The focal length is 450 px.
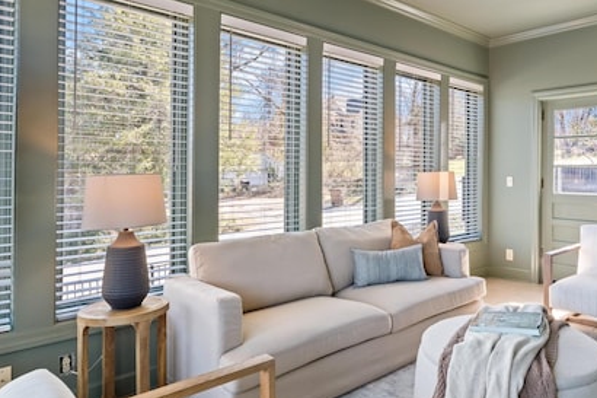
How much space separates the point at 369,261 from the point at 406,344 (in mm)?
650

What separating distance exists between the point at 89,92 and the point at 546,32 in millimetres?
4620

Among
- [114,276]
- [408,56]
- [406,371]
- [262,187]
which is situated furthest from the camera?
[408,56]

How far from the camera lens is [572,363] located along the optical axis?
6.12 feet

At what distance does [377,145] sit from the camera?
13.9 feet

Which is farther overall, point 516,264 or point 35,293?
point 516,264

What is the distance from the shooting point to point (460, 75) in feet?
16.1

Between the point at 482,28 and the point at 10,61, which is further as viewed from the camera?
the point at 482,28

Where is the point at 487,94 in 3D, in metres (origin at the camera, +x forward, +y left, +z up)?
(5.30, -2.35, 1.30)

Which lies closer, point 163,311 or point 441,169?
point 163,311

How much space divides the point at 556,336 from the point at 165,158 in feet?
8.13

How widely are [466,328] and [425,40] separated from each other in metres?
3.34

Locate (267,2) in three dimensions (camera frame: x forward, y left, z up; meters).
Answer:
(3.38, 0.22, 1.48)

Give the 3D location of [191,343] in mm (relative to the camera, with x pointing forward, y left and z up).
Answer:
(2549, 543, -752)

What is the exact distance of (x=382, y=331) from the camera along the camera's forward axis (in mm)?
2772

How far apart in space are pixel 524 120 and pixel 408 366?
3.44 metres

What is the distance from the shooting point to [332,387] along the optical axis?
258 cm

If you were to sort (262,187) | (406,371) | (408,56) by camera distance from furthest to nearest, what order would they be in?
(408,56) → (262,187) → (406,371)

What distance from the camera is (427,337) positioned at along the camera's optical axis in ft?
7.44

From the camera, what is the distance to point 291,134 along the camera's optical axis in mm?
3633

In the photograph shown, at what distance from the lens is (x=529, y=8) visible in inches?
165

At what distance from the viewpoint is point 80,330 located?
7.84 feet

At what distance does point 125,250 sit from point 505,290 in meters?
3.84
